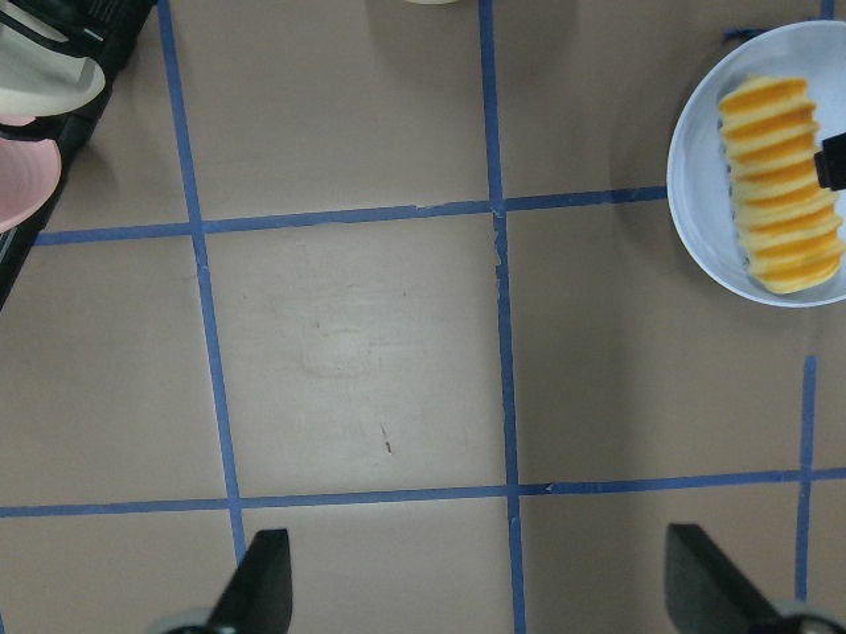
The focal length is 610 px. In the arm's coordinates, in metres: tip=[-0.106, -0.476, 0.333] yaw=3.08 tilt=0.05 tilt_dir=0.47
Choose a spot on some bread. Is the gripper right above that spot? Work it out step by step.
Bread: at (788, 223)
Going straight down, the gripper lands at: (463, 332)
Gap right in the image: about 0.227 m
Gap up in the image: about 0.080 m
Image right, in the arm's axes = (cos(yaw), sin(yaw)) = (cos(3.08), sin(3.08)) = (-0.998, 0.062)
Image up, in the arm's axes = (-sin(yaw), cos(yaw)) = (-0.062, -0.998)
Move = gap right * image right + gap up * image up = 0.227 * (-0.998, 0.062) + 0.080 * (-0.062, -0.998) = (-0.232, -0.066) m
New position = tip + move = (-0.106, -0.476) + (-0.232, -0.066) = (-0.338, -0.542) m
Distance to move = sqrt((-0.232)^2 + (-0.066)^2) = 0.241 m
Lined up (within 0.02 m)? 0.241 >= 0.02, so no
